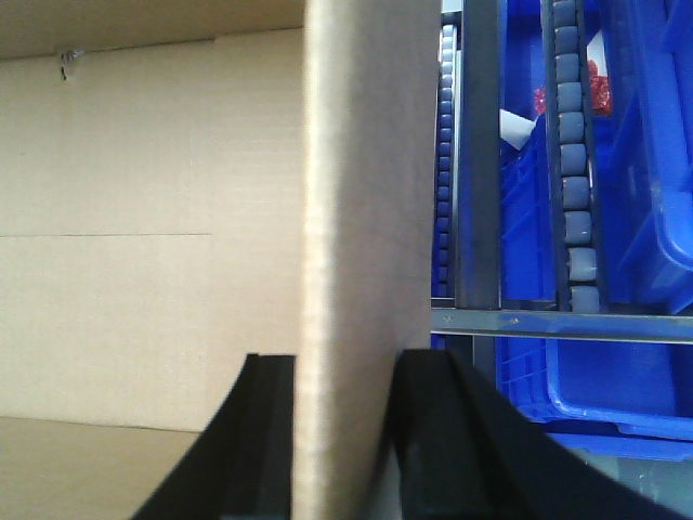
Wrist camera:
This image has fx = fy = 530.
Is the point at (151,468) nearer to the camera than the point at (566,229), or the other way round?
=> The point at (151,468).
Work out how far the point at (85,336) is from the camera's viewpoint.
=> Approx. 36.1 centimetres.
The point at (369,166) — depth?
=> Approx. 9.0 centimetres.
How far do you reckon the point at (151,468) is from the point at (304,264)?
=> Approx. 26.5 centimetres.
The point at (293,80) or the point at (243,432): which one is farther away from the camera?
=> The point at (293,80).
